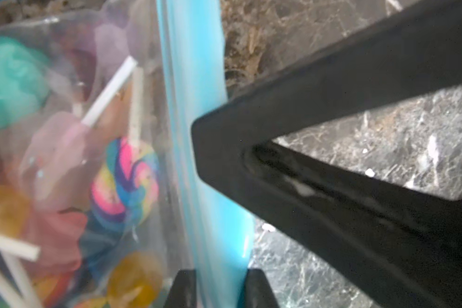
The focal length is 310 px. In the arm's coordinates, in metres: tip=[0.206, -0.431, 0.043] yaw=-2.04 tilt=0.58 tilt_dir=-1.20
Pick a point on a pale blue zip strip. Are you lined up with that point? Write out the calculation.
Pale blue zip strip: pixel (227, 241)
Going straight down, the gripper lands at: (218, 287)
Error right in the picture ≈ 0.000 m
Error up in the picture ≈ 0.015 m
Picture right, in the arm's axes = (cos(yaw), sin(yaw)) = (cos(-2.04), sin(-2.04)) = (-0.452, -0.892)
Picture up, in the arm's axes = (-sin(yaw), cos(yaw)) = (0.892, -0.452)
Move = error right × picture right + error up × picture up = 0.000 × (-0.452, -0.892) + 0.015 × (0.892, -0.452) = (0.013, -0.007) m
Goal = tip + move = (0.206, -0.431) + (0.013, -0.007) = (0.219, -0.438) m
Distance to move = √(0.013² + (-0.007)²) = 0.015 m
Lined up (within 0.02 m)? 0.015 < 0.02, so yes
